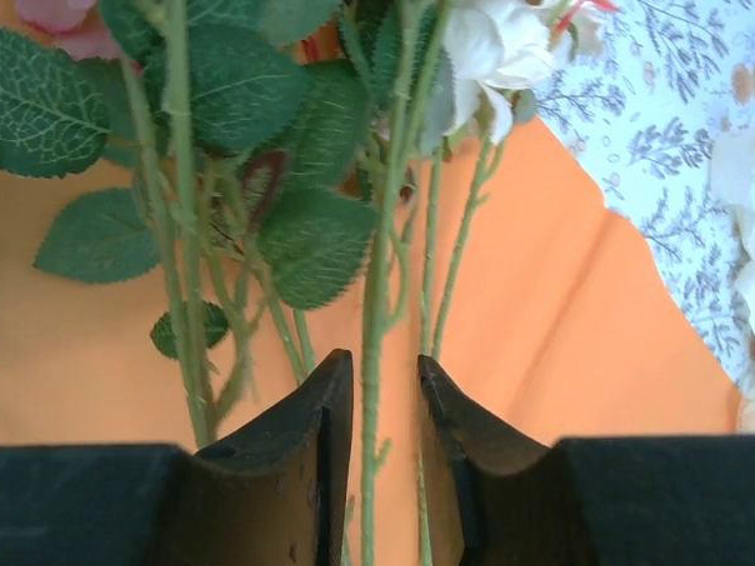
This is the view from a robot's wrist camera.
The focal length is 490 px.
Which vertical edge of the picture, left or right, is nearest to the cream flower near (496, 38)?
right
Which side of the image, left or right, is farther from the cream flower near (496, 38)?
left
